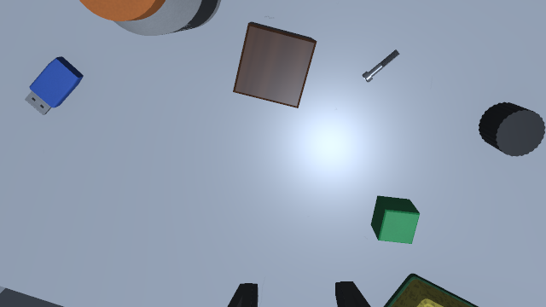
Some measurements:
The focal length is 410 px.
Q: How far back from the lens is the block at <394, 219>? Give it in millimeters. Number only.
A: 261
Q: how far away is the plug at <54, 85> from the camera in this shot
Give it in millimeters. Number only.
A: 246
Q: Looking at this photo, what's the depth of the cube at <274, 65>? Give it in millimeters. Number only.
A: 215
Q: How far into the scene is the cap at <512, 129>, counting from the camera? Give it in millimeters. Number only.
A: 242
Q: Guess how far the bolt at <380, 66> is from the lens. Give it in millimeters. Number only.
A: 247
